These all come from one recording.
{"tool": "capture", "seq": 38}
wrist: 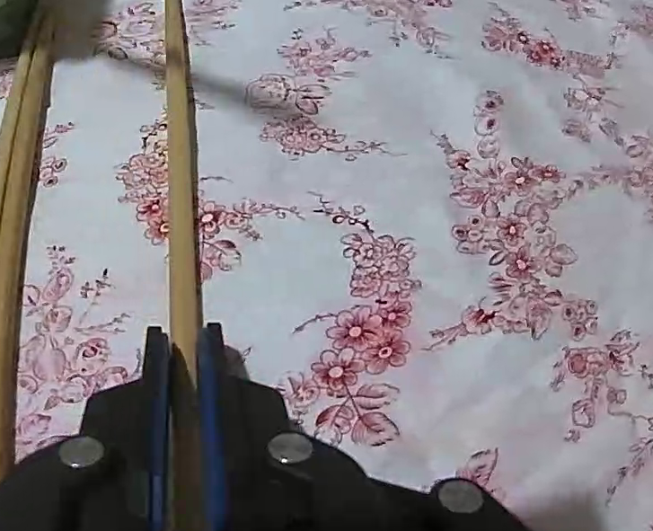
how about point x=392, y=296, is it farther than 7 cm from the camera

yes

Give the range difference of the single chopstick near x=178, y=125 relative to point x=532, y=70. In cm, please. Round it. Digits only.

-4

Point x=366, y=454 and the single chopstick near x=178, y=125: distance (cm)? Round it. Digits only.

12

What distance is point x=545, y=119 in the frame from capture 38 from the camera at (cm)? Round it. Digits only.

19

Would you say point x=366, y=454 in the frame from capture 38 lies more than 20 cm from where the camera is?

no

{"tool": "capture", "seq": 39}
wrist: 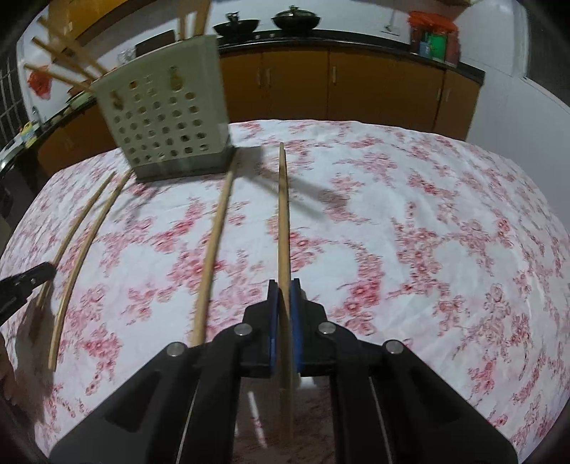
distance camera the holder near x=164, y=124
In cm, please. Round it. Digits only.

17

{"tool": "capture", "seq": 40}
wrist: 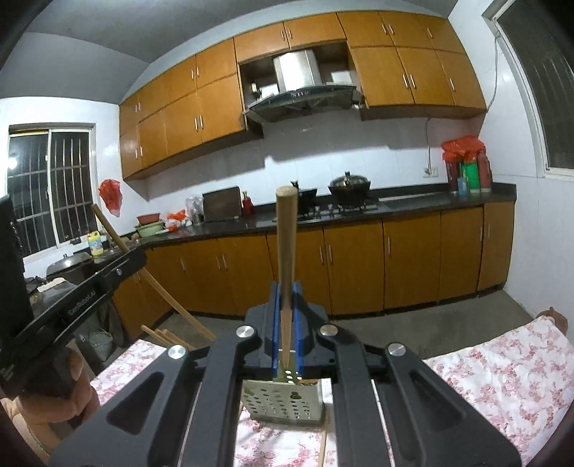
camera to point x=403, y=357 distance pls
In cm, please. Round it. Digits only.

6

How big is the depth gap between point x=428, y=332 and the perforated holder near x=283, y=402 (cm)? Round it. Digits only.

86

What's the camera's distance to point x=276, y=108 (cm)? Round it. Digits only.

147

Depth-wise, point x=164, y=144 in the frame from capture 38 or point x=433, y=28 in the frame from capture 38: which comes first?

point x=164, y=144 in the frame from capture 38

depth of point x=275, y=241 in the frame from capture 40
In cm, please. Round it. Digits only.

147

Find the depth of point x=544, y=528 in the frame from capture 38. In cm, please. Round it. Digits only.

12

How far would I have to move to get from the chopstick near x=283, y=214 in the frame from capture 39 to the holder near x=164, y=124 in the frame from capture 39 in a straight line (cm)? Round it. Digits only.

15

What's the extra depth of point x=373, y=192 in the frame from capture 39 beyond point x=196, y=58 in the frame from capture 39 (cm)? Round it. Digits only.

7

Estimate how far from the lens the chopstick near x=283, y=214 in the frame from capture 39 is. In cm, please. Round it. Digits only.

17

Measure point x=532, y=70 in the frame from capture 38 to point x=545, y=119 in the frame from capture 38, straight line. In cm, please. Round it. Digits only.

3

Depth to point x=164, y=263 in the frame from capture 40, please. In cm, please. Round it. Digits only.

178

